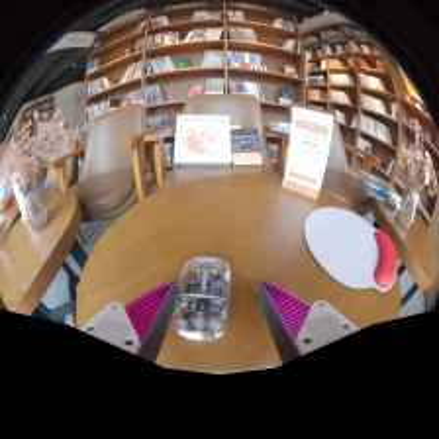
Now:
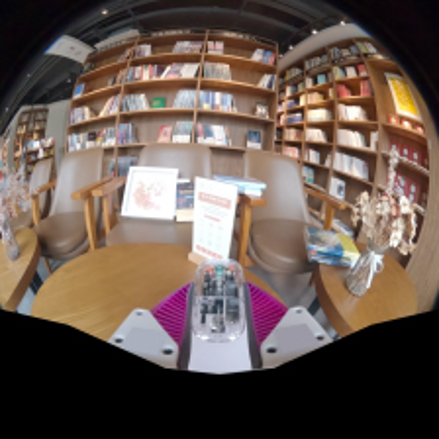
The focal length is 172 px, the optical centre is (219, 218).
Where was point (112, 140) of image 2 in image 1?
[139, 101]
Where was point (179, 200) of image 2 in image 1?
[234, 145]
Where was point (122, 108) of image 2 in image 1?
[146, 72]
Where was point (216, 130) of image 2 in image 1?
[249, 86]
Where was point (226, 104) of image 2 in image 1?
[256, 63]
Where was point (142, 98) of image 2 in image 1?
[167, 61]
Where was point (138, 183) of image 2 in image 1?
[188, 130]
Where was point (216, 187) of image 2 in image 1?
[314, 116]
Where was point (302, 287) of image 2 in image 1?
hidden
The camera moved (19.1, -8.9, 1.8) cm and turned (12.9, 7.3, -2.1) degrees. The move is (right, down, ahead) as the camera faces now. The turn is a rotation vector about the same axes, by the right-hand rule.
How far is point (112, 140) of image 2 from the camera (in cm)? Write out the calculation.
In image 1: (139, 101)
Lens distortion: too large to triangulate
Depth ~ 153.1 cm
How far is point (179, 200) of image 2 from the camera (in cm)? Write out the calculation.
In image 1: (234, 145)
Lens distortion: too large to triangulate
Depth ~ 89.9 cm
